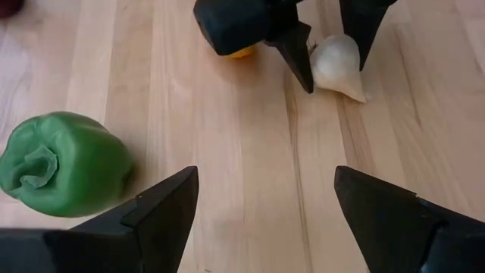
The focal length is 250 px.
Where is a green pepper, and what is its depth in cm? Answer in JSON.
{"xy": [66, 161], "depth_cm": 16.2}
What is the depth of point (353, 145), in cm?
22.2
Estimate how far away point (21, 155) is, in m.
0.168
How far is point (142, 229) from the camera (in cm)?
6.2
